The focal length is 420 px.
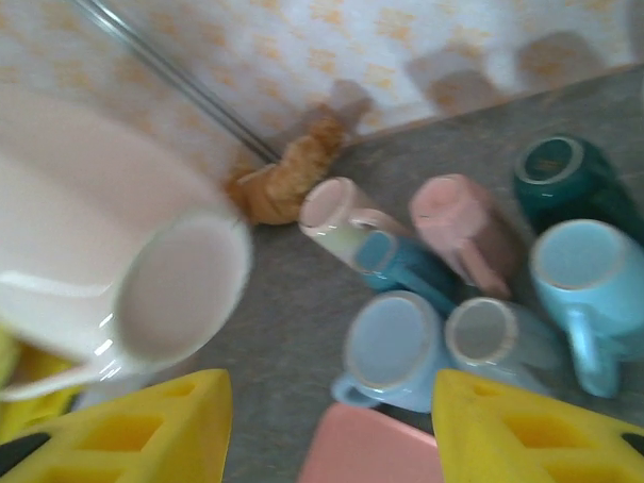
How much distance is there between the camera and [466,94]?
0.578m

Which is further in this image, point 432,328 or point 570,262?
point 432,328

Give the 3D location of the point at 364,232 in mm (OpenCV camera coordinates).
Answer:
(51, -11, 495)

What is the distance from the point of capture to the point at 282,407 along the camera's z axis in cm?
55.0

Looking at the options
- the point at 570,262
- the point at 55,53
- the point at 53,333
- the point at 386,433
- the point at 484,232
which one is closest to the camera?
the point at 53,333

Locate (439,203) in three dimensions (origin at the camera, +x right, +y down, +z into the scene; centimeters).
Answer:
(11.0, -3.6, 38.9)

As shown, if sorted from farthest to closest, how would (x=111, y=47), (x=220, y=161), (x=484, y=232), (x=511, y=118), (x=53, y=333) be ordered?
(x=220, y=161) > (x=111, y=47) > (x=511, y=118) > (x=484, y=232) > (x=53, y=333)

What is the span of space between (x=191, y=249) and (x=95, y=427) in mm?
59

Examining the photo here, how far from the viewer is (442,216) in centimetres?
37.7

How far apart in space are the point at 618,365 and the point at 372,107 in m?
0.503

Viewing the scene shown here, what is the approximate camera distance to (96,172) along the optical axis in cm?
11.6

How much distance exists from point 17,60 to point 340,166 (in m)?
0.529

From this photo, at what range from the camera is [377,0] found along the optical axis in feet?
1.662

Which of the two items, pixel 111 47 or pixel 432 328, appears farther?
pixel 111 47

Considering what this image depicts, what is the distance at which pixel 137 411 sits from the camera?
0.072 m

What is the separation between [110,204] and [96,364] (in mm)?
47

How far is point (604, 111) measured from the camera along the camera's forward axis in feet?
1.452

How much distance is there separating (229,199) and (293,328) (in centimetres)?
25.9

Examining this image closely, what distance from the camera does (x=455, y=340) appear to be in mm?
319

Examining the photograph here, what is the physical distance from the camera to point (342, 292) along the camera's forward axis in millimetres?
584

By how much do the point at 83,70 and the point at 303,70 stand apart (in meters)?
0.369

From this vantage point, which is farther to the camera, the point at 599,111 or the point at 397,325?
the point at 599,111

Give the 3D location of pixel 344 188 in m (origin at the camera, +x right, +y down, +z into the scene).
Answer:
(0.027, -0.063, 0.497)
